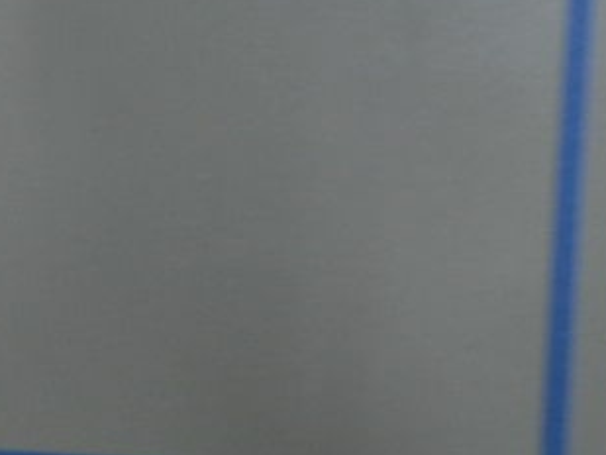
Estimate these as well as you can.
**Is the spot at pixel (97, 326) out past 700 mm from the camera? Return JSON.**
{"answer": false}

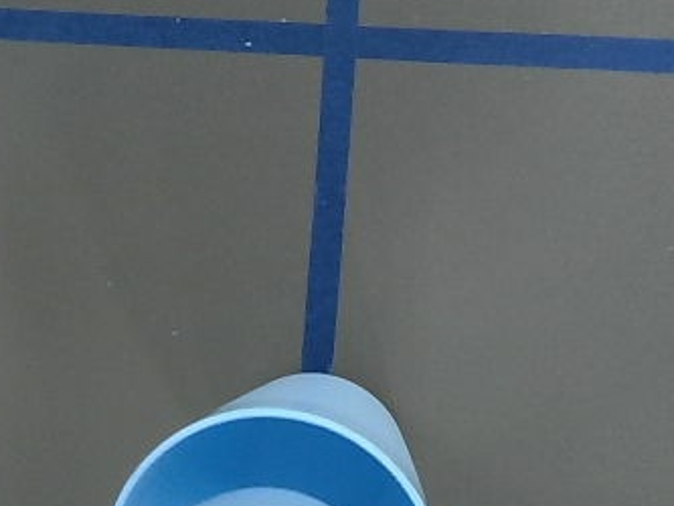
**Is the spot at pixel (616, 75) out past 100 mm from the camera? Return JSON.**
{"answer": true}

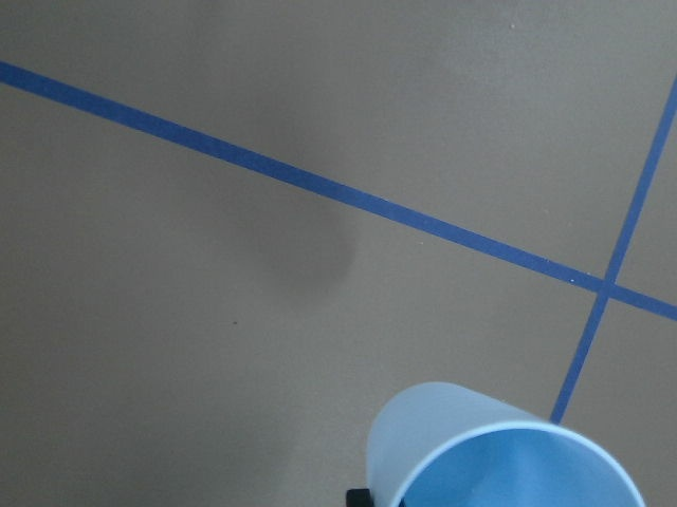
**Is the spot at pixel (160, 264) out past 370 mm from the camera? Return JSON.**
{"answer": false}

